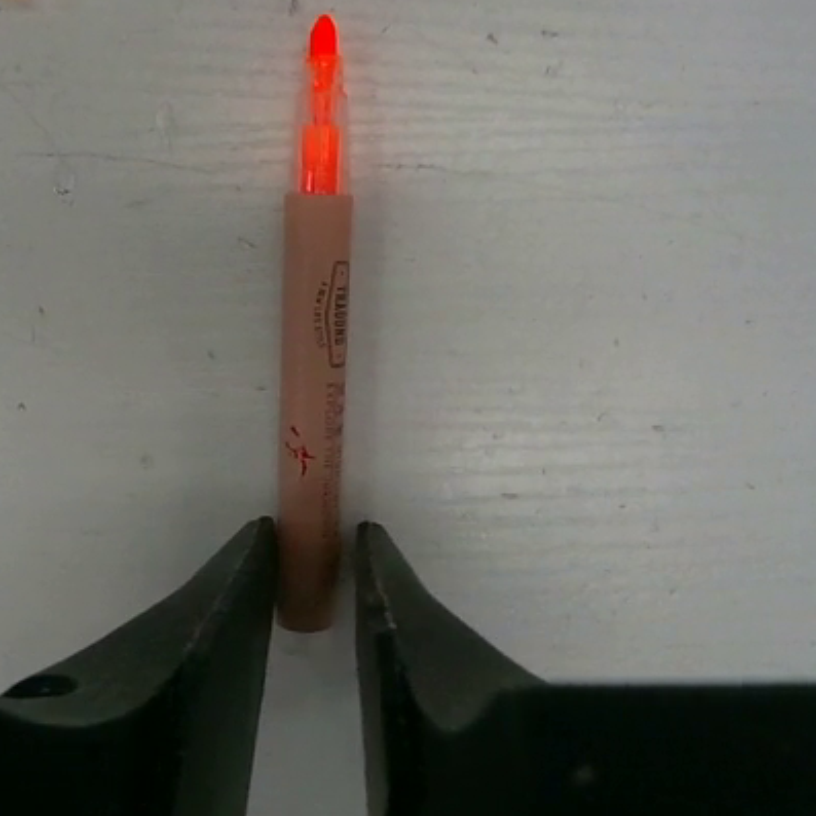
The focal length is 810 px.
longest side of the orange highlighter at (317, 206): 103 millimetres
